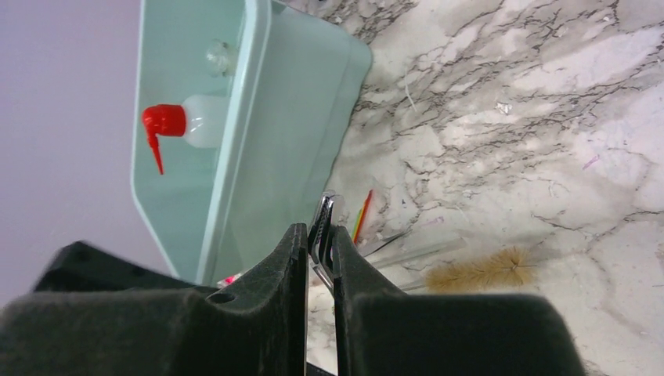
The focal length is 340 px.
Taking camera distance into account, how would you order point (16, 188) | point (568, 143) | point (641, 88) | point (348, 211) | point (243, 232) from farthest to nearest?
point (16, 188) > point (348, 211) > point (243, 232) > point (568, 143) > point (641, 88)

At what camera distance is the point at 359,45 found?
29.6 centimetres

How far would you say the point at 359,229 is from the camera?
0.35 m

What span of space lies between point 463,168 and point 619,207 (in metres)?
0.10

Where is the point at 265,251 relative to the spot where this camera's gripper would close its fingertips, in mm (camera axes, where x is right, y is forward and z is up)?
(-66, 204, -45)

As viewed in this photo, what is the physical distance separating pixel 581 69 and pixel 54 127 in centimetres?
73.0

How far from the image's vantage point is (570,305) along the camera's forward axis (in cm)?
22.6

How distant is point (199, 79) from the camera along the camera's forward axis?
0.40 metres

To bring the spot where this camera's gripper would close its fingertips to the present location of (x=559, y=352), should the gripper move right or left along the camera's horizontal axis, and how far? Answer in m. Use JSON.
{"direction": "right", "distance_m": 0.025}

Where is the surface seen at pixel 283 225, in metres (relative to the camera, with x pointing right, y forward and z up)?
(-0.052, 0.351, -0.036)

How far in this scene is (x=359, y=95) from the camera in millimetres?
332

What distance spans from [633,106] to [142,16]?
0.41 metres

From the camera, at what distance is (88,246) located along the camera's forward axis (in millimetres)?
207

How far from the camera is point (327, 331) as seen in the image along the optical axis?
16.14 inches

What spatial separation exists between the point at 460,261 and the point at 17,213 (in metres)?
0.66

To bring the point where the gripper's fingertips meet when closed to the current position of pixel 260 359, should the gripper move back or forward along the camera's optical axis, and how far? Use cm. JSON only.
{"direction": "back", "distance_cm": 9.2}

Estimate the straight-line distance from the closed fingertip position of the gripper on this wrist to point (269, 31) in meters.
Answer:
0.13

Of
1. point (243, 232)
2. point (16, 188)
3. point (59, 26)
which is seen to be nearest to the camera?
point (243, 232)

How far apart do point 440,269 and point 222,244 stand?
7.38 inches

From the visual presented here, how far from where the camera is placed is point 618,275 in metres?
0.21

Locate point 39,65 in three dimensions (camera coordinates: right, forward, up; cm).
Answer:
(-49.5, 56.5, 21.0)

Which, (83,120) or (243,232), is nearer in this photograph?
(243,232)

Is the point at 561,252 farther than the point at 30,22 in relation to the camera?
No

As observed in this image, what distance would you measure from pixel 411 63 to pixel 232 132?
0.16 meters

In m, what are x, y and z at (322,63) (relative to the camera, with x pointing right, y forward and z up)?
(-0.009, 0.267, 0.099)

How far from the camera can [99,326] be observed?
3.2cm
